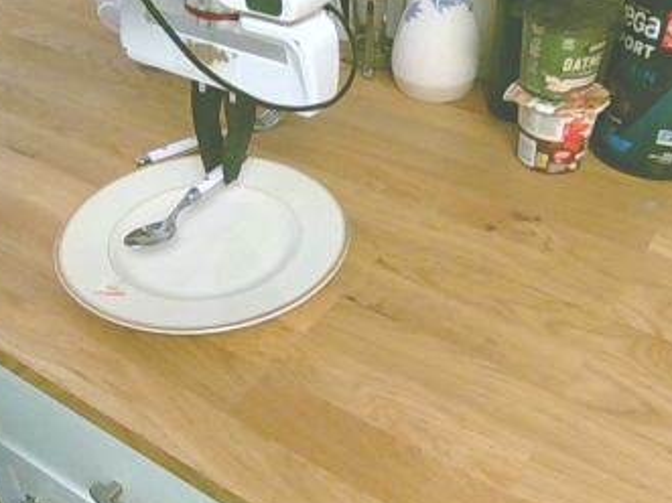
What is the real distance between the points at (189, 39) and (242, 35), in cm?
5.2
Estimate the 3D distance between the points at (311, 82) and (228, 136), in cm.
11.6
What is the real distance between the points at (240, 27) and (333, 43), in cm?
7.3
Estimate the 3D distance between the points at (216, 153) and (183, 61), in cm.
8.7
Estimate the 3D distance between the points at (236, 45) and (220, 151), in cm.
11.5
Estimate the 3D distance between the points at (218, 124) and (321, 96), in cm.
12.1
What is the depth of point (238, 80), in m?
0.643
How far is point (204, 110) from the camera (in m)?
0.688
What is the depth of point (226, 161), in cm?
70.5
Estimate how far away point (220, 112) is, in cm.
69.3
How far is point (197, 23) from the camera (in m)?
0.638
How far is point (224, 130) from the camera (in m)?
0.688
